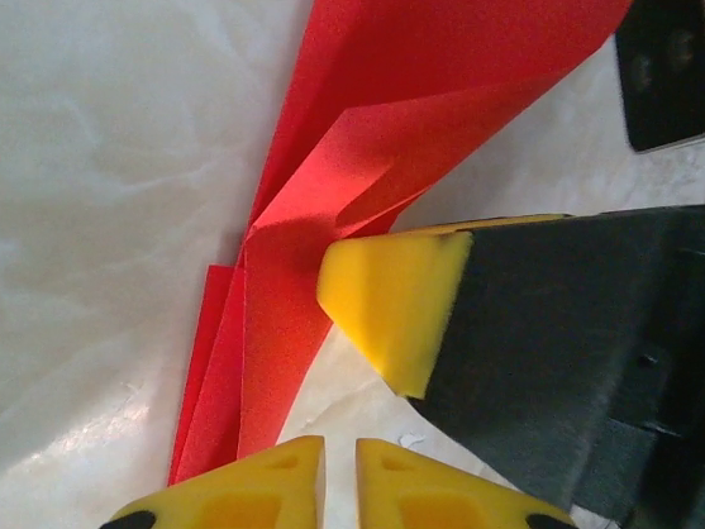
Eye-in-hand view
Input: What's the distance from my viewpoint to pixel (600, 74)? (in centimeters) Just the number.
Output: 22.8
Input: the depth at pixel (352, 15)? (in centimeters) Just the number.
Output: 11.7
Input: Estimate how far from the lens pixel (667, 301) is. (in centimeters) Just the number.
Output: 9.4
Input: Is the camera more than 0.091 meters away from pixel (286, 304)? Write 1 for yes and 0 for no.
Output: 1
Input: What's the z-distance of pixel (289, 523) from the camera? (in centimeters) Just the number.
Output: 6.0
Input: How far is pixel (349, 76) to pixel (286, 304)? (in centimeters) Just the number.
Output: 5.7
